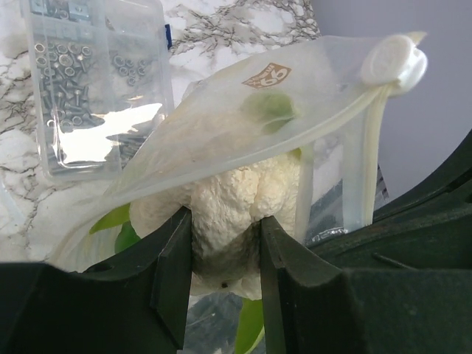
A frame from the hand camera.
Which direction and how far sideways to align the fingertips with the bag at (308, 127), in m? Digits only. Use signs: + is right.

0.033

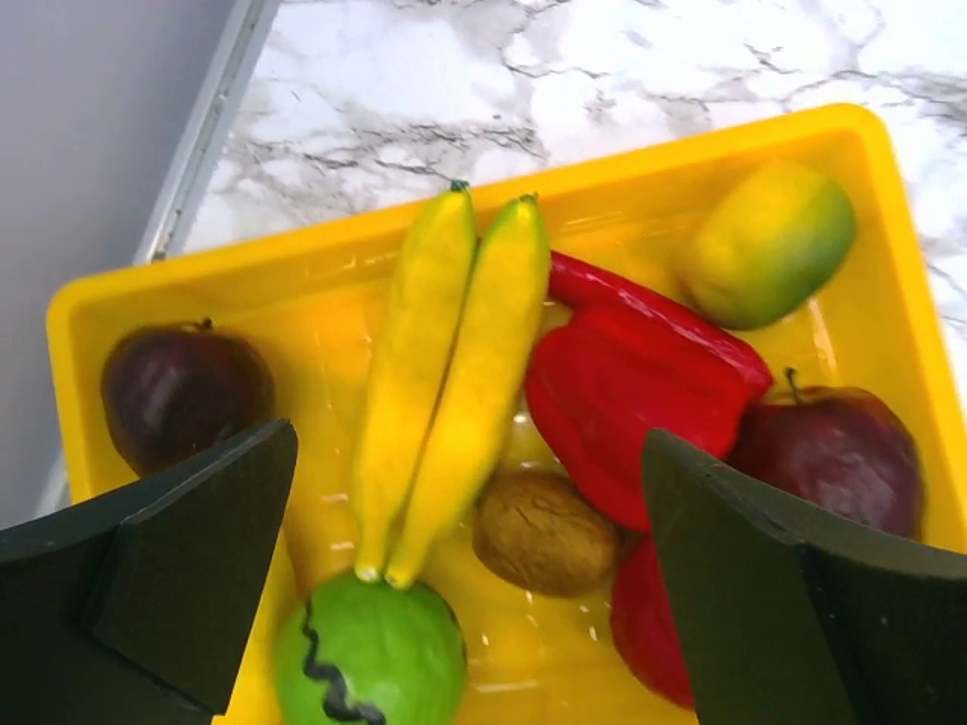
Which direction and how far sideways to align the fingertips with the red pepper at (642, 623), in m? Digits only. Use signs: + is right.

0.068

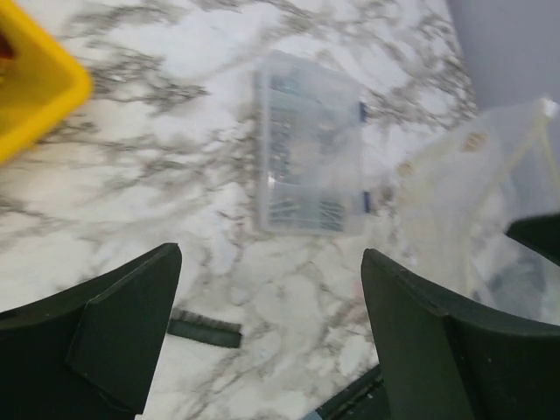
Which direction and how far sideways to align the fingertips with the yellow tray at (45, 85), in m? Digits only. Positive means right.

-0.188

